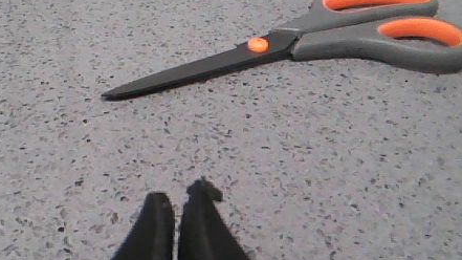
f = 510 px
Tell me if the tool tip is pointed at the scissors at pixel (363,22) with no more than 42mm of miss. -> nope
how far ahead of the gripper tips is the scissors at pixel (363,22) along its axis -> 17.5cm
